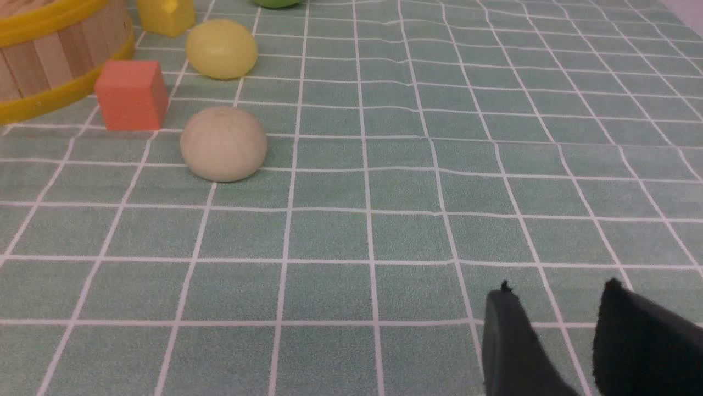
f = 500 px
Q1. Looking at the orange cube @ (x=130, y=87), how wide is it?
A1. roughly 47 mm

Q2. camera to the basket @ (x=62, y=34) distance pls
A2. roughly 343 mm

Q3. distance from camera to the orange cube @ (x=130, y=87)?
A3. roughly 330 mm

